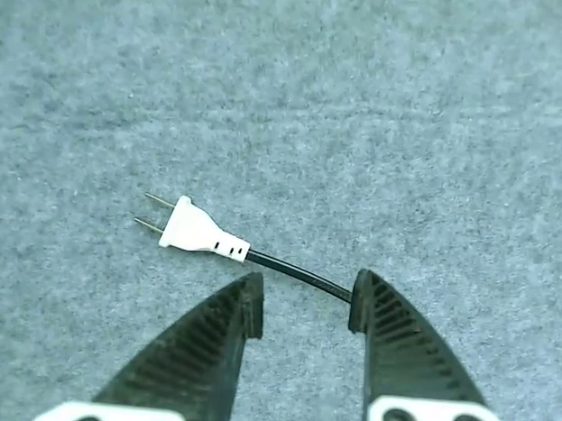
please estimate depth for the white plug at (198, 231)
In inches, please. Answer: ~7.3 in
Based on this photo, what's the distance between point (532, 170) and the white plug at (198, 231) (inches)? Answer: ~6.8 in
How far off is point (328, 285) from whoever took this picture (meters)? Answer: ~0.204 m
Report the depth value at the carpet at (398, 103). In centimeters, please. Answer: ~19.4 cm
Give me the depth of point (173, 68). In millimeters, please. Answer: ~181 mm
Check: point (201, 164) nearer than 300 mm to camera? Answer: yes
